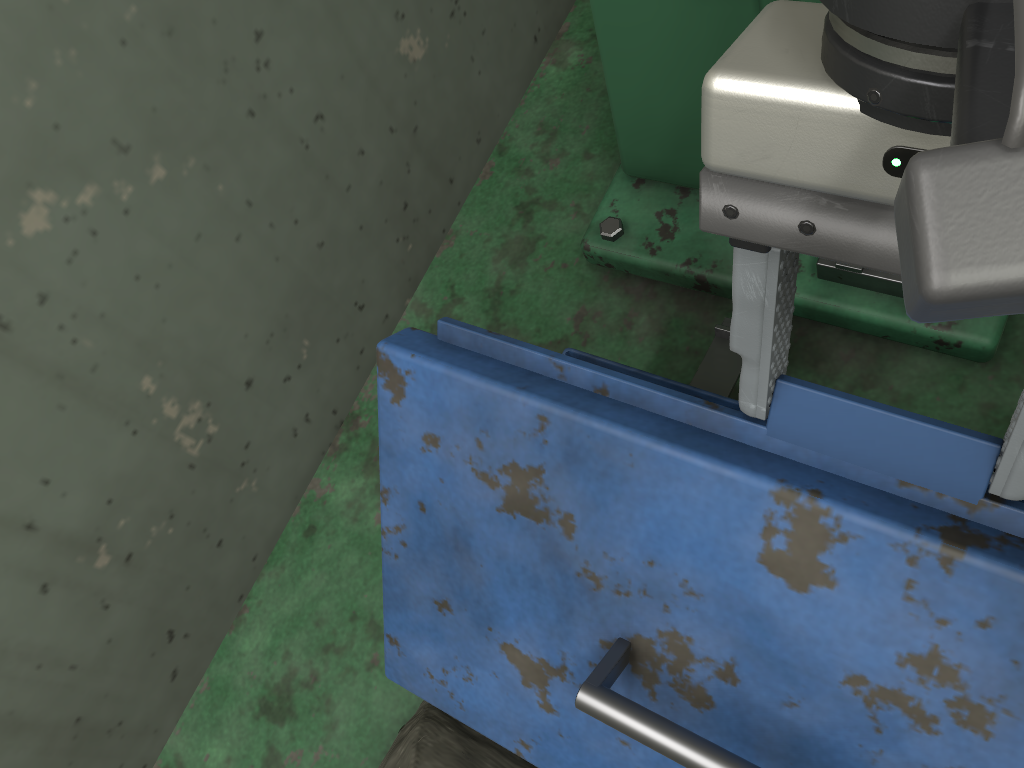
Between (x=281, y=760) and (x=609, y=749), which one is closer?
(x=609, y=749)

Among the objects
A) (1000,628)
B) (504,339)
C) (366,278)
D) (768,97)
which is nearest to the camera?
(768,97)

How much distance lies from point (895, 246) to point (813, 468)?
0.342 ft

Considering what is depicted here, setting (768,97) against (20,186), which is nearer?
(768,97)

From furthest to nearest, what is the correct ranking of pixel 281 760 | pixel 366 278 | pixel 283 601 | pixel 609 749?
pixel 366 278 → pixel 283 601 → pixel 281 760 → pixel 609 749

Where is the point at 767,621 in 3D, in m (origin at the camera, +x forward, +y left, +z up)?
(0.307, -0.091, -0.085)

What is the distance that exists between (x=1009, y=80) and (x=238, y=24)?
718 mm

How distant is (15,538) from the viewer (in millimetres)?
700

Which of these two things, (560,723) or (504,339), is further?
(560,723)

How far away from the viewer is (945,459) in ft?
0.885

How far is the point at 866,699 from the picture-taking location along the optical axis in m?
0.296

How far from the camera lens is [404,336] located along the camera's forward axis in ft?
1.223

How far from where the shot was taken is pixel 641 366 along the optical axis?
652 mm

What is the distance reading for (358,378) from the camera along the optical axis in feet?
3.338

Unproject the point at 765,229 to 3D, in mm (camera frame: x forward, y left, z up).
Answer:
(230, -68, 41)

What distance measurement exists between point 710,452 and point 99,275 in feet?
1.886

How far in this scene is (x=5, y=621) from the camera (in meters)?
0.715

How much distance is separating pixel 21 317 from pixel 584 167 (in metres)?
0.467

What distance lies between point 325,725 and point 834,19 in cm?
57.7

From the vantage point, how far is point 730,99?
0.685ft

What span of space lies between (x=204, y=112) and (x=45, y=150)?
14.4cm

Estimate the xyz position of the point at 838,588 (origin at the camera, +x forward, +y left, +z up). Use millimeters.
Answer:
(286, -109, -68)

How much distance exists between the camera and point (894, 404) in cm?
57.7
